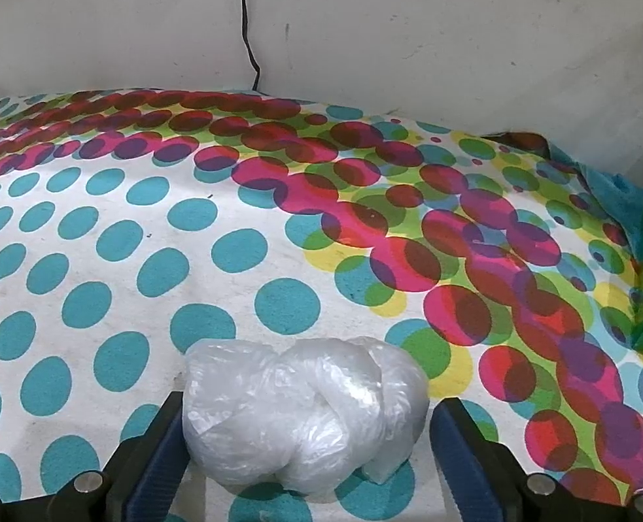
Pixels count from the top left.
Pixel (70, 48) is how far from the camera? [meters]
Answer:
0.28 m
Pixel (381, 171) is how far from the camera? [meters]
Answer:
0.21 m
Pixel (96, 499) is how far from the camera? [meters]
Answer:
0.06 m
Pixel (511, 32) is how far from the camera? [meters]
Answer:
0.20 m
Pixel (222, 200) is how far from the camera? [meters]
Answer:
0.19 m
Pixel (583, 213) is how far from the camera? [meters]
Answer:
0.20 m
